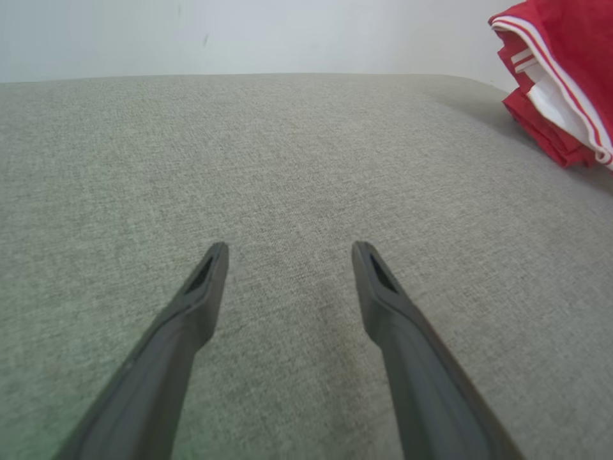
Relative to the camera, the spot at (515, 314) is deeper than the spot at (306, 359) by 5.1 cm.
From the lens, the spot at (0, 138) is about 14.5 cm away.
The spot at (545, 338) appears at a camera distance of 14.4 cm.
